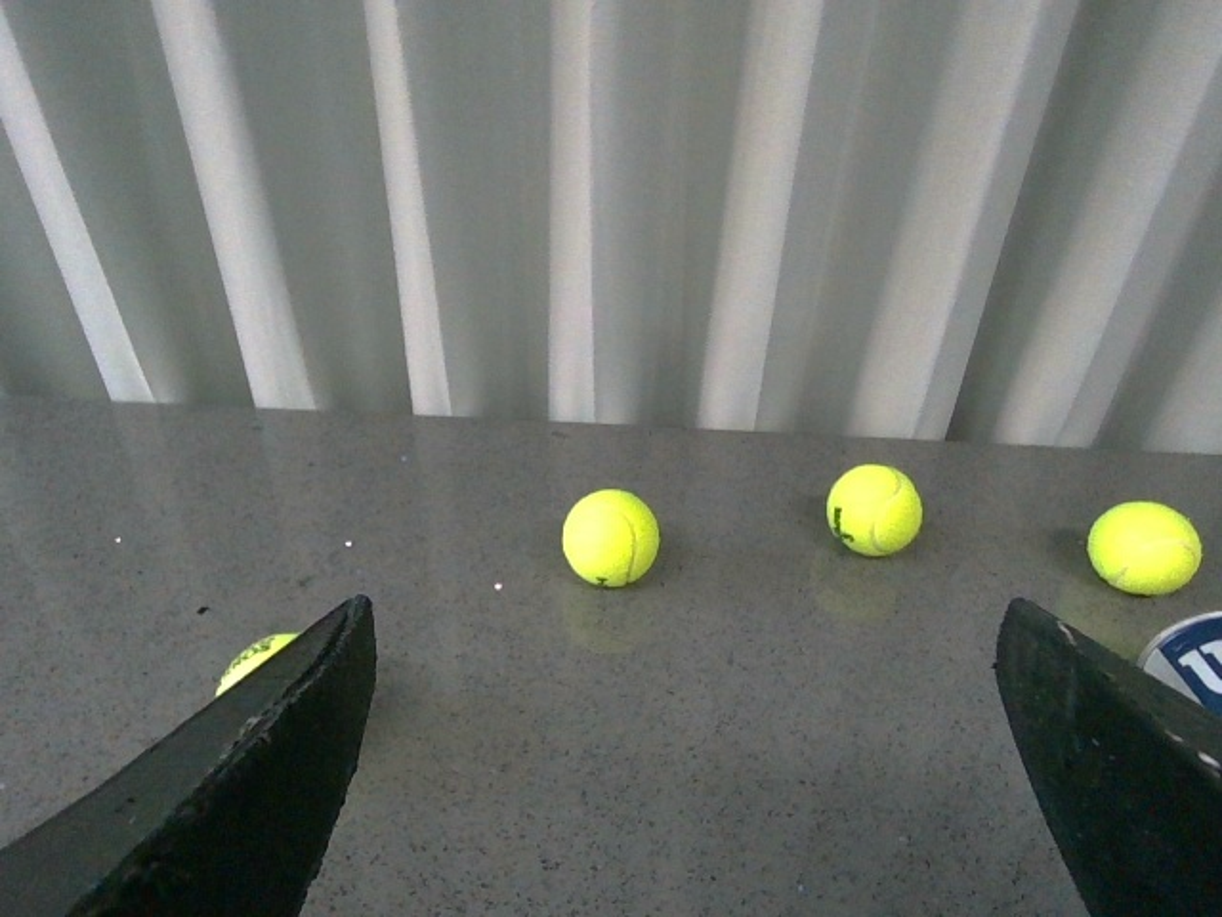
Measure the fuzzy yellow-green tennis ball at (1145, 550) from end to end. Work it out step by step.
Real size ≈ 6.7 cm
Opposite edges: (1145, 501), (1145, 595)
Apparent size = 595 - 501 = 94 px
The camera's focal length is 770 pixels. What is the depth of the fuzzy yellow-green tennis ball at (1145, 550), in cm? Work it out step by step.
Distance from the camera = focal length · real size / apparent size = 770 · 6.7 / 94 = 54.9 cm
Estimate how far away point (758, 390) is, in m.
0.72
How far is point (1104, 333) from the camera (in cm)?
67.0
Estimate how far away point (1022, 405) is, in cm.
73.3
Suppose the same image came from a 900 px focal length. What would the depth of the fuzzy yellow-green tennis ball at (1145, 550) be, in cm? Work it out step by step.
Distance from the camera = focal length · real size / apparent size = 900 · 6.7 / 94 = 64.1 cm
